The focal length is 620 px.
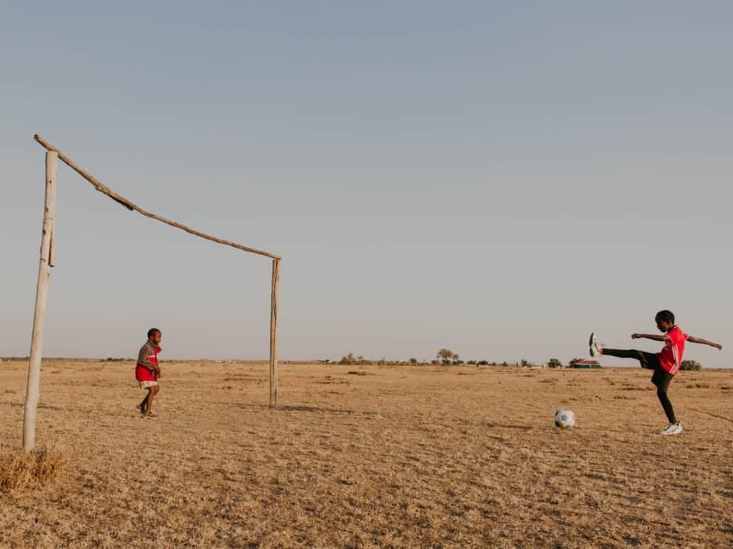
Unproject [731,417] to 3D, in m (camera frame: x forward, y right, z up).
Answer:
(15.83, 9.13, -3.59)

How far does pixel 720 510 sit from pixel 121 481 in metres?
6.80

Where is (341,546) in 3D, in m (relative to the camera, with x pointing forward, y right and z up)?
(5.38, -0.22, -2.35)

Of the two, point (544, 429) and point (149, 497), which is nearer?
point (149, 497)

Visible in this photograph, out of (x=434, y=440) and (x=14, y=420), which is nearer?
(x=434, y=440)

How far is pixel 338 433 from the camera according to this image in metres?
12.1

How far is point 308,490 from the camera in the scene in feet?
24.0

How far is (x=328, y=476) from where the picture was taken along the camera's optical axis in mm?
8115

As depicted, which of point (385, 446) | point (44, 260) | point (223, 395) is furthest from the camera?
point (223, 395)

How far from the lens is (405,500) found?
689 centimetres

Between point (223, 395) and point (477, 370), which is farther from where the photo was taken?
point (477, 370)

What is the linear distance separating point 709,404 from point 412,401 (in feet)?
30.9

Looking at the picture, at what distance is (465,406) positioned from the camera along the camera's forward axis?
59.4 ft

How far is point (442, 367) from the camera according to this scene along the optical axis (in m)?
66.2

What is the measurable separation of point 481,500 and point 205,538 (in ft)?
9.97

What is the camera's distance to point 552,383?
1357 inches

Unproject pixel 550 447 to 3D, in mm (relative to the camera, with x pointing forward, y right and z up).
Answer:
(10611, 3106, -2922)

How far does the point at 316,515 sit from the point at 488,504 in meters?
1.88

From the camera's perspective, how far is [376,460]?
9.29 metres

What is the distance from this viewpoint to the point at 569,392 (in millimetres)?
25850

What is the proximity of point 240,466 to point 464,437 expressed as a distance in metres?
4.62

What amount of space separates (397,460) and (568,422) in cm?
506

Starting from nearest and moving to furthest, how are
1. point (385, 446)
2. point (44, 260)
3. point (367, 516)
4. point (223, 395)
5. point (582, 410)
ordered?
point (367, 516) < point (44, 260) < point (385, 446) < point (582, 410) < point (223, 395)
